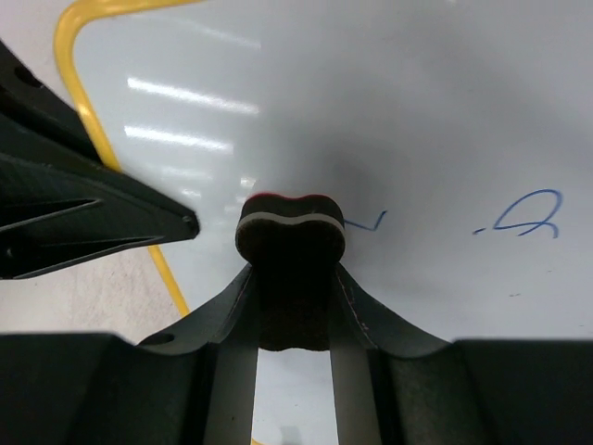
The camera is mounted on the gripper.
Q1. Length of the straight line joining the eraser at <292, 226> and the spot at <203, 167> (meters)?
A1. ~0.040 m

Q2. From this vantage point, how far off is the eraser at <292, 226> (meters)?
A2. ~0.125 m

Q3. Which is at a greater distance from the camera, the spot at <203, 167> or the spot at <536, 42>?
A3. The spot at <203, 167>

